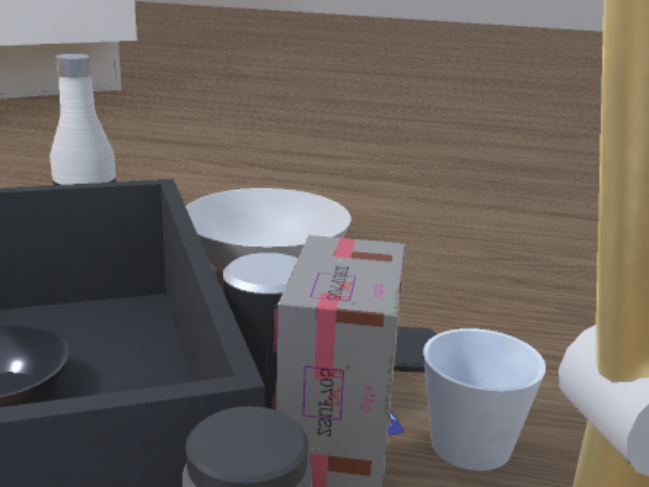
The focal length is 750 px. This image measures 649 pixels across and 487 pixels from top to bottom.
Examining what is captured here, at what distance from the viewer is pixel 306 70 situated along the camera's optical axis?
207.3 centimetres

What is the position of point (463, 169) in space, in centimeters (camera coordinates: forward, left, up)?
(124.0, -22.8, 12.0)

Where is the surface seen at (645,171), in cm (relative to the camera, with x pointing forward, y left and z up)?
(31.5, -13.5, 3.0)

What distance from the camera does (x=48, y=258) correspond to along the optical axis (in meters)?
0.71

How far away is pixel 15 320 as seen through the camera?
2.298 ft

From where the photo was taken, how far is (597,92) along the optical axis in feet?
6.41

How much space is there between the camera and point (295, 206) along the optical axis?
89.8cm

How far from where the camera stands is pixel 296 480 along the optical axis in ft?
1.08

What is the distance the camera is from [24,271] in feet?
2.33

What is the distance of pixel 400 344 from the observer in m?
0.68

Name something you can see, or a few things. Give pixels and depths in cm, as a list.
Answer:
- box (342, 382): 39.7 cm
- bowl (263, 222): 89.8 cm
